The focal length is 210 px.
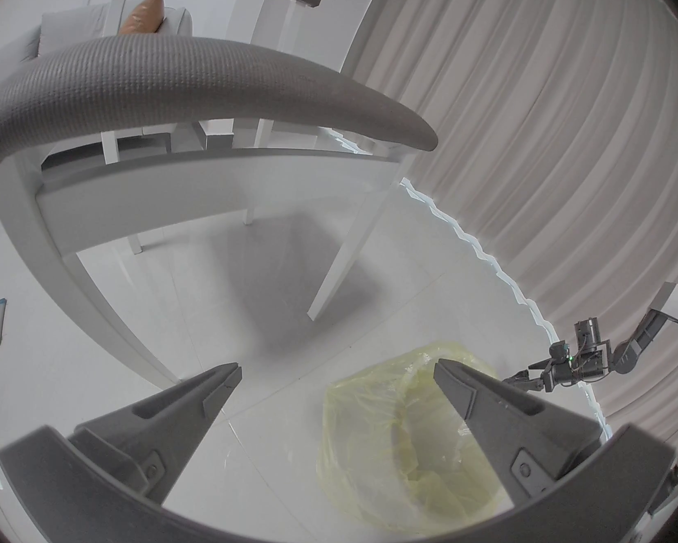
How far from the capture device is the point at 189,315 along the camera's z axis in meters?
0.393

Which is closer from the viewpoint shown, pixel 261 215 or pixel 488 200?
pixel 261 215

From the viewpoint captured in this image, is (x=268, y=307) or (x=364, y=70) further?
(x=364, y=70)

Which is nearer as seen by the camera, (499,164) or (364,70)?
(499,164)

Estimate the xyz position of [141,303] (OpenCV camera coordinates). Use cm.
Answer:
(-43.3, 7.7, 35.5)

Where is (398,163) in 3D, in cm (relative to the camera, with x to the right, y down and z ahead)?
(7.3, -12.8, 23.1)

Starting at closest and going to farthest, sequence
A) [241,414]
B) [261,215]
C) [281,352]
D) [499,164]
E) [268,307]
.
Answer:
1. [241,414]
2. [281,352]
3. [268,307]
4. [261,215]
5. [499,164]

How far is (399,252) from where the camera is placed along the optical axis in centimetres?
84.5

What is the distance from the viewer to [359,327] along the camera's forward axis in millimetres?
543

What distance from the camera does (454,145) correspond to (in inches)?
44.79

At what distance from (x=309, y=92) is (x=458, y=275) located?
1025 mm

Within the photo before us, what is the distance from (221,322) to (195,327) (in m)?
0.057

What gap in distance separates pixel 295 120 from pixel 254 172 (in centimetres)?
4.7

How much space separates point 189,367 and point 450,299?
0.852 metres

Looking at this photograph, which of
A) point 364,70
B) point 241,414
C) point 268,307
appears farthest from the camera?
point 364,70

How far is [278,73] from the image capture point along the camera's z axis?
2.70 inches

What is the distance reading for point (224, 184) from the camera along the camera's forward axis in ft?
0.374

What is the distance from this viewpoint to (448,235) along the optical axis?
1199 millimetres

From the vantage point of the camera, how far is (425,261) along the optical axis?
88.3 cm

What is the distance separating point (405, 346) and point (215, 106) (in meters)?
0.612

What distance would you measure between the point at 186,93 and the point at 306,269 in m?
0.560

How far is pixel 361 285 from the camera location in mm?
648

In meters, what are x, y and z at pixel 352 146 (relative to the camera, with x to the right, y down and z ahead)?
(0.124, -1.101, 1.688)
